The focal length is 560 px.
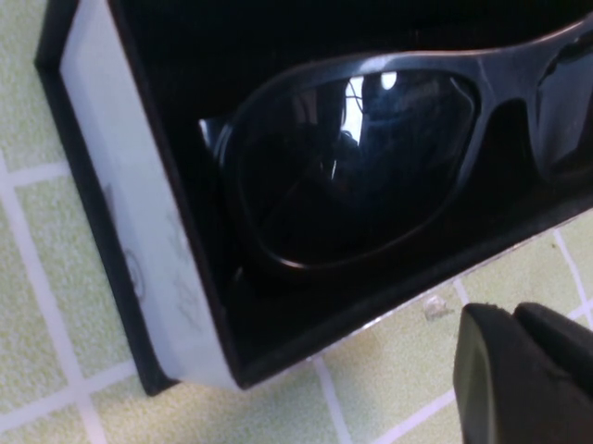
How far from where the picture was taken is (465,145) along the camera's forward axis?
118mm

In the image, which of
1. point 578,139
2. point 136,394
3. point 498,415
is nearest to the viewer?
point 498,415

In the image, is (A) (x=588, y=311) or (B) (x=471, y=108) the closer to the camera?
(B) (x=471, y=108)

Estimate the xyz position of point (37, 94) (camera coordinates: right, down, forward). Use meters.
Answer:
(-0.052, -0.028, 0.115)

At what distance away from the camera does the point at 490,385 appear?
0.083 meters

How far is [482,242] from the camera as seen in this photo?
4.41 inches

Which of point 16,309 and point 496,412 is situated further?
point 16,309

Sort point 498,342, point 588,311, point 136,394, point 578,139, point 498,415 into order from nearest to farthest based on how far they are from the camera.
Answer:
1. point 498,415
2. point 498,342
3. point 136,394
4. point 578,139
5. point 588,311

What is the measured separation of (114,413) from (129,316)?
0.063ft

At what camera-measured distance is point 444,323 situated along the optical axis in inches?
5.72

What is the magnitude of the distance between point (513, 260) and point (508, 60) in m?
0.064

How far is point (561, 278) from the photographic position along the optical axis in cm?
17.2

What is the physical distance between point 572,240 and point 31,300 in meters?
0.155

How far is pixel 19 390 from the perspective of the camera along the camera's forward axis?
4.10 inches

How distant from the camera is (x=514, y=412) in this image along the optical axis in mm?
74

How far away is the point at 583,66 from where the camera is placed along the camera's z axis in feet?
0.444

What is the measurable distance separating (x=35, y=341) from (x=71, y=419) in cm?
1.6

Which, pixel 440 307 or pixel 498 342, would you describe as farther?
pixel 440 307

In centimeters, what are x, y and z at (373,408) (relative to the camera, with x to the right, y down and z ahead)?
(1.9, 4.2, 13.0)

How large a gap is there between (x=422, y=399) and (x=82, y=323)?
8.1 centimetres

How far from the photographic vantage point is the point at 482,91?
117mm

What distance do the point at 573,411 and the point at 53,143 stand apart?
104 millimetres

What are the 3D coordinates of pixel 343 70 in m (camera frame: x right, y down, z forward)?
(0.009, -0.028, 0.100)
